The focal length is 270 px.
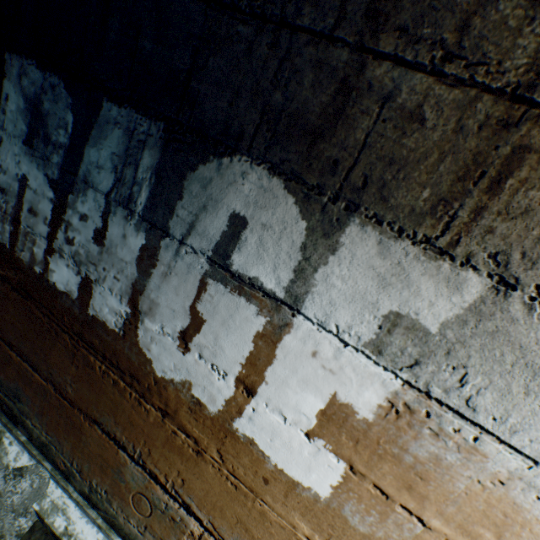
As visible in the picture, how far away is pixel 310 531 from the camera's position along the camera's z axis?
893 millimetres

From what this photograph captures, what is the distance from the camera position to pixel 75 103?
1.01 metres

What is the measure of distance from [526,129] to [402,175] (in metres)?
0.24

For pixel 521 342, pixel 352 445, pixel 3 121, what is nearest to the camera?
pixel 521 342

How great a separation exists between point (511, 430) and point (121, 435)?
4.50ft

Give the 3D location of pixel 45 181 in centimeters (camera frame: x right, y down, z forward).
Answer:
(-93, -37, 112)

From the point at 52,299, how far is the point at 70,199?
46 centimetres

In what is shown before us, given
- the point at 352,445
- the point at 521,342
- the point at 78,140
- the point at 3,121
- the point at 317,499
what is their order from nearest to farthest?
the point at 521,342 < the point at 352,445 < the point at 317,499 < the point at 78,140 < the point at 3,121

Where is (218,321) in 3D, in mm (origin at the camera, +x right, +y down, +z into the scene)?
(-175, 172, 912)

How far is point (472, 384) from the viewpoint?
0.67m

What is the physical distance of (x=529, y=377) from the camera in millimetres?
626

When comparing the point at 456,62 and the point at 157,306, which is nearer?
the point at 456,62

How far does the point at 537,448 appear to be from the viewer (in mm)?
639

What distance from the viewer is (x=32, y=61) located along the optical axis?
1.06 meters

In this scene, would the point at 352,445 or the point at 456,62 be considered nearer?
the point at 456,62

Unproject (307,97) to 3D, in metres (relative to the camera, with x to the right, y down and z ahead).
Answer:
(0.10, -0.45, 0.71)

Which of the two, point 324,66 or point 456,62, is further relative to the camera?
point 324,66

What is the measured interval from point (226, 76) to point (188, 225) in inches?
17.9

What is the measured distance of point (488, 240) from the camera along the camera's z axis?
62cm

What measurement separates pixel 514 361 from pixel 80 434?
169 centimetres

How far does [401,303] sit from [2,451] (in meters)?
2.09

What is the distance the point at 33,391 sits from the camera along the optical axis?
136 centimetres

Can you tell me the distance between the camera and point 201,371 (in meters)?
0.97
